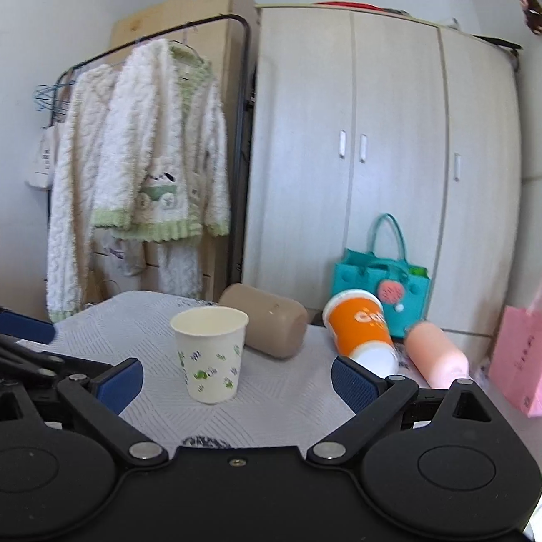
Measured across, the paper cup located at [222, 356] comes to 60 mm.
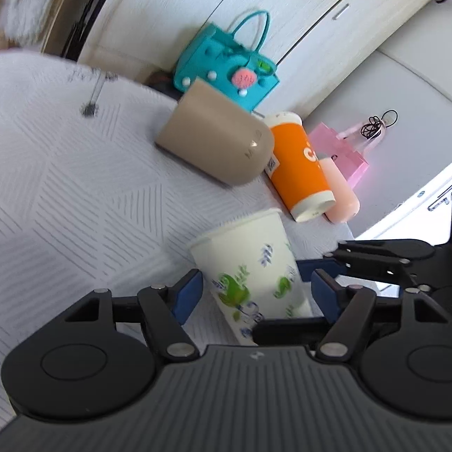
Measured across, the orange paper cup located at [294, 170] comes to 66 mm.
